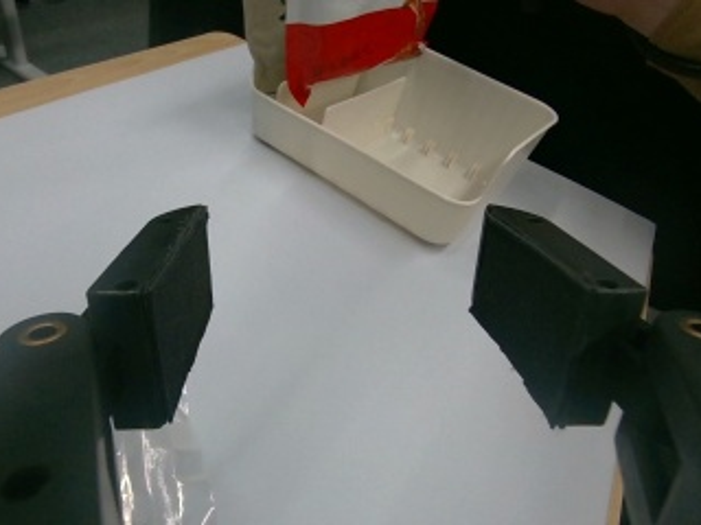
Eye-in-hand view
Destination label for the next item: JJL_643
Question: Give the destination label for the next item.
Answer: JJL_643

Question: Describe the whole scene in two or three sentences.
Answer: Two dark gripper fingers reach over a white tabletop with a wooden edge. Beyond them sits a cream plastic container with something red and white at its far left end, and a piece of clear, shiny plastic lies near the left finger. The background is mostly dark.

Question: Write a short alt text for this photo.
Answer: Open gripper facing a cream plastic container

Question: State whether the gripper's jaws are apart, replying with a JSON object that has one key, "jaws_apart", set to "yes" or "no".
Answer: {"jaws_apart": "yes"}

Question: Estimate how far from the lens point [108, 305] is. Measure in millimetres. Tell me briefly.
Answer: Looks like 70mm.

Question: Depth of the tray at [421, 154] minus depth of point [345, 416] (millimetres)? Answer in a sentence.
Answer: My estimate is 217mm.

